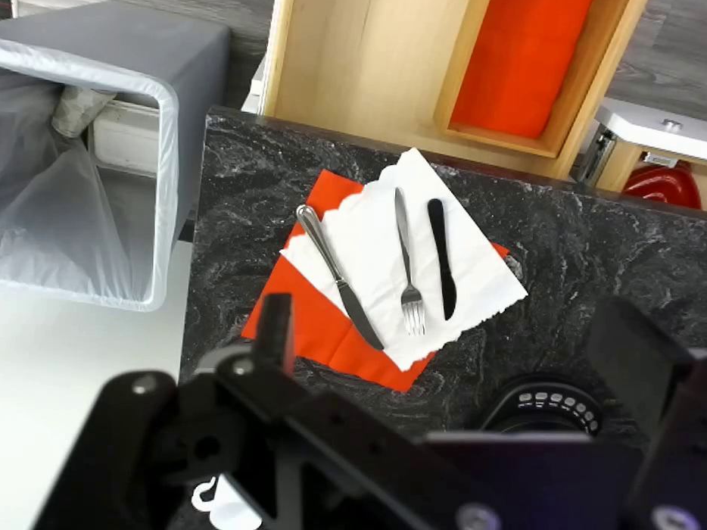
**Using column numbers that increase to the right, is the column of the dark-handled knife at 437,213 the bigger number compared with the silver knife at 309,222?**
yes

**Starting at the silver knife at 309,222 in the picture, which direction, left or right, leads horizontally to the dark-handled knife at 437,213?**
right

